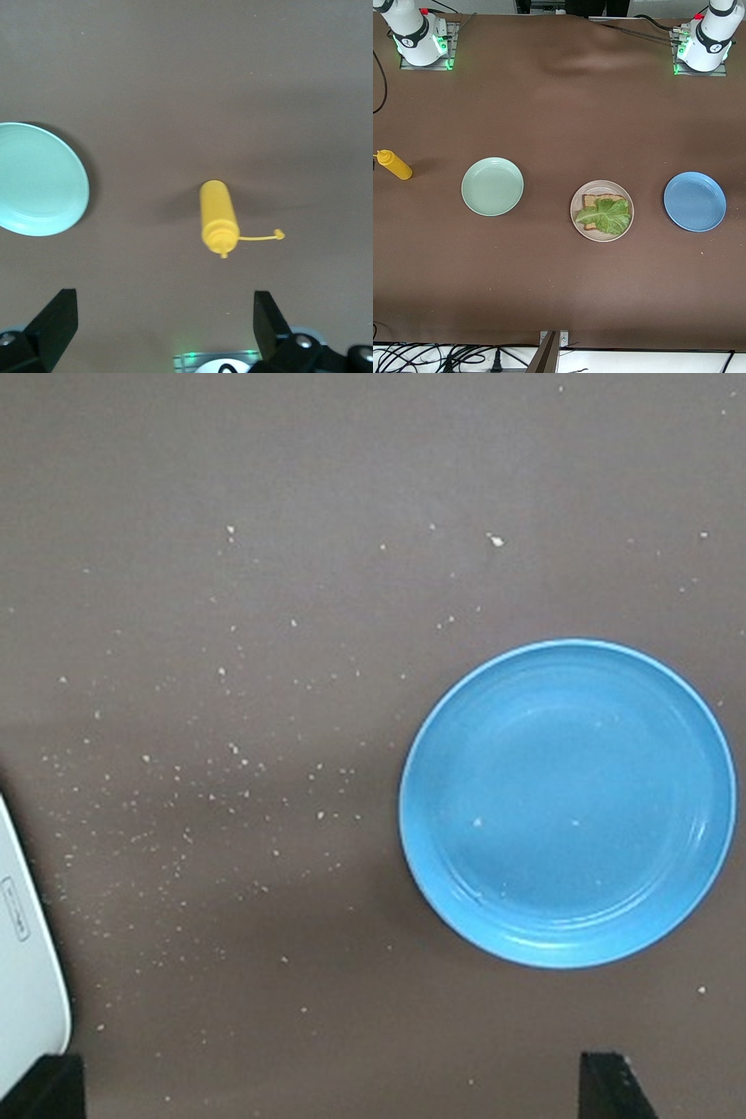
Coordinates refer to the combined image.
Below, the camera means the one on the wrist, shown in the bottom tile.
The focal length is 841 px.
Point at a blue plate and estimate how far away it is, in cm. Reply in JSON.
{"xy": [570, 801], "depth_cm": 50.8}
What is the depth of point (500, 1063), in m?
0.54
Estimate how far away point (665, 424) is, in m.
0.48
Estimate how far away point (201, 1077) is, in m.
0.54
